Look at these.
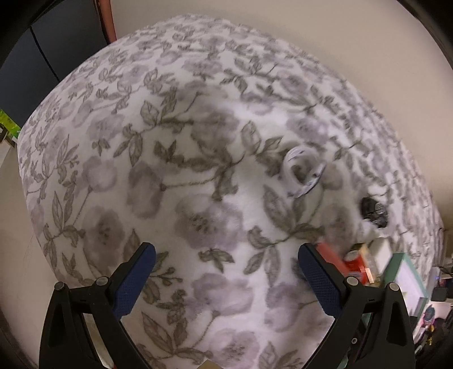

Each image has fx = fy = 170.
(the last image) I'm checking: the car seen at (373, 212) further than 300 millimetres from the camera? no
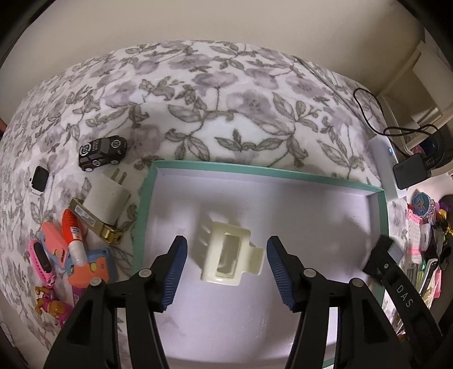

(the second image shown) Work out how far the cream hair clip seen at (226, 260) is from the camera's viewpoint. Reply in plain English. The cream hair clip seen at (226, 260) is at a depth of 137 millimetres.
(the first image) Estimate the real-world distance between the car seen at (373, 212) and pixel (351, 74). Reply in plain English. The direct distance between the car seen at (373, 212) and pixel (351, 74) works out to 363 millimetres.
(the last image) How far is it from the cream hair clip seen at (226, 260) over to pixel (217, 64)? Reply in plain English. Taking depth into account, the cream hair clip seen at (226, 260) and pixel (217, 64) are 299 millimetres apart.
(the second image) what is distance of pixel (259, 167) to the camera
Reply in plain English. Pixel (259, 167) appears at a camera distance of 158 millimetres.
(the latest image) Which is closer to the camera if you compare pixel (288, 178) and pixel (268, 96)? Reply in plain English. From the camera's viewpoint, the closer of pixel (288, 178) and pixel (268, 96) is pixel (288, 178).
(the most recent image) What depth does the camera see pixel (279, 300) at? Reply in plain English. The camera sees pixel (279, 300) at a depth of 152 millimetres.
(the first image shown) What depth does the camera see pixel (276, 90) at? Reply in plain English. Measured from the camera, pixel (276, 90) is 241 millimetres away.
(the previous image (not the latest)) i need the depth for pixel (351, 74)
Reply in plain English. The z-distance from the camera to pixel (351, 74) is 273 millimetres.
